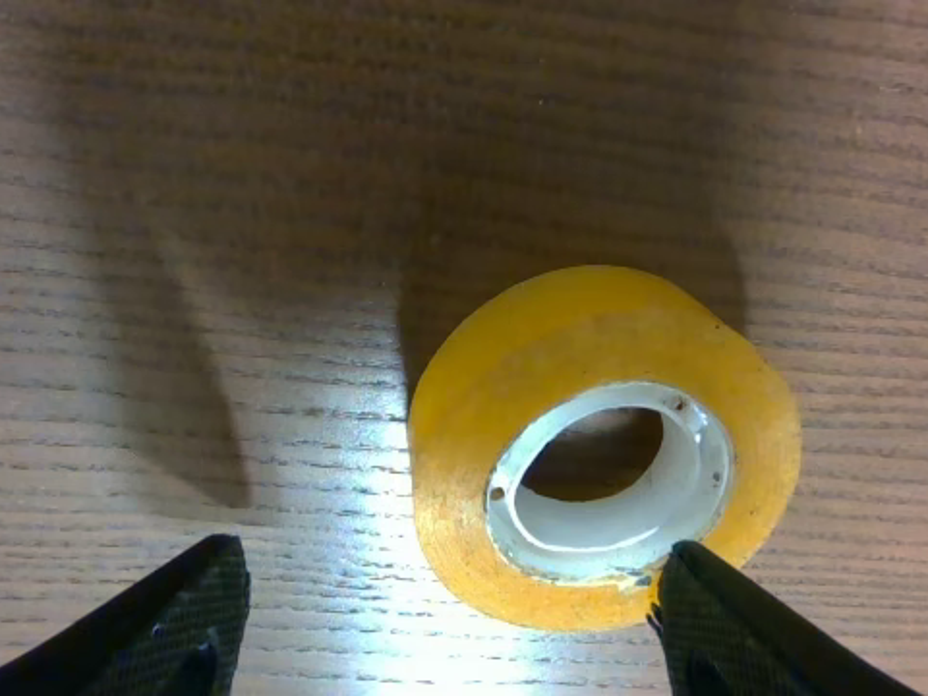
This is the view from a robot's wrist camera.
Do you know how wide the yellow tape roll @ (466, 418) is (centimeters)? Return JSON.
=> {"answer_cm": 5.3}
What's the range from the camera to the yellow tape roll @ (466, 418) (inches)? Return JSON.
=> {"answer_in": 3.3}
